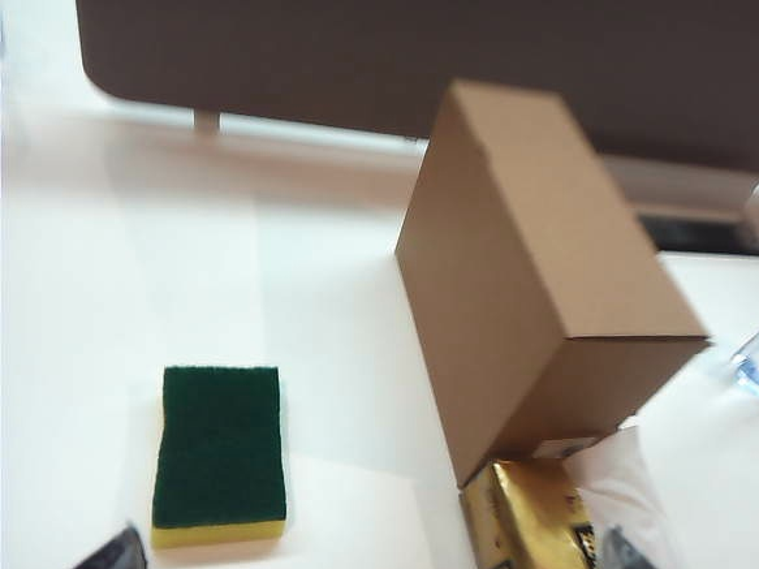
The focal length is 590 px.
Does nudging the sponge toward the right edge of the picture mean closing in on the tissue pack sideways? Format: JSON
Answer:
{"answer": "yes"}
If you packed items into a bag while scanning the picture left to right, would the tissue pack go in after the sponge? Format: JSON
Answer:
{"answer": "yes"}
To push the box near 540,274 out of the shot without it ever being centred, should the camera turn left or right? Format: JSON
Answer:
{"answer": "left"}
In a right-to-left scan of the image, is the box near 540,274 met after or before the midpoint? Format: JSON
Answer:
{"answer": "before"}
